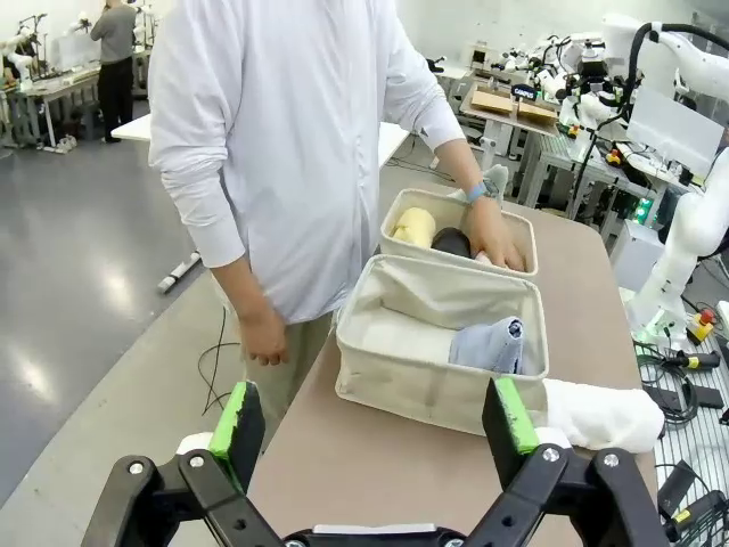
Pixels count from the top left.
In this photo, does the spot at pixel column 154, row 327 lie less than 3.5 feet from the point the shot was taken from?
[A] Yes [B] No
B
Would you say the spot at pixel column 123, row 234 is behind the spot at pixel column 114, row 180, depth-wise, from the camera's view?
[A] Yes [B] No
B
Depth estimate for the spot at pixel column 425, row 177, please.
[A] 3 feet [B] 6 feet [C] 11 feet
C
Which object, the spot at pixel column 560, row 207 or the spot at pixel column 570, row 335, has more distance to the camera?
[A] the spot at pixel column 570, row 335 [B] the spot at pixel column 560, row 207
B
What's the camera depth reading for the spot at pixel column 95, row 391? No need to be exact.
5 feet
